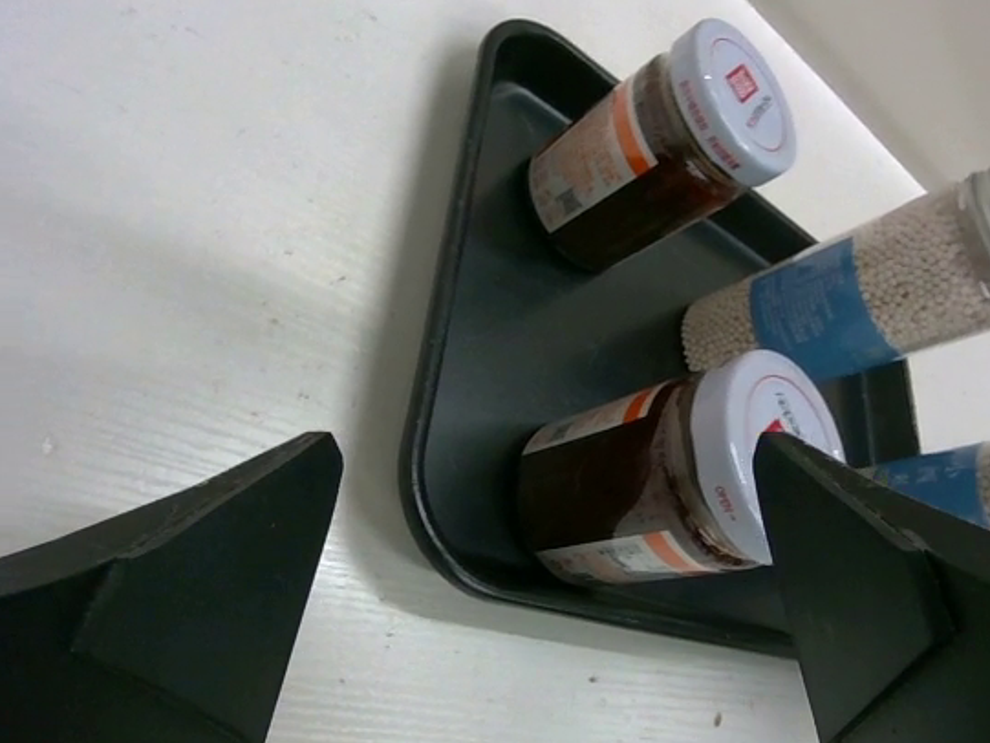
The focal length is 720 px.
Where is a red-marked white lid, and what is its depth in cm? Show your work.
Position in the image: (729, 94)
Endpoints: (693, 27), (769, 179)
Span in the image = √((769 - 693)² + (179 - 27)²) = 170 px
Physical span ≈ 5.8 cm
Distance from the camera = focal length · physical span / span in the image = 720 · 5.8 / 170 = 24.6 cm
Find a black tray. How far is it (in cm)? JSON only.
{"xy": [537, 341], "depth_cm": 28.2}
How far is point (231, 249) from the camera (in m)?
0.21
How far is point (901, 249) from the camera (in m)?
0.27
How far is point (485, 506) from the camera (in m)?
0.24
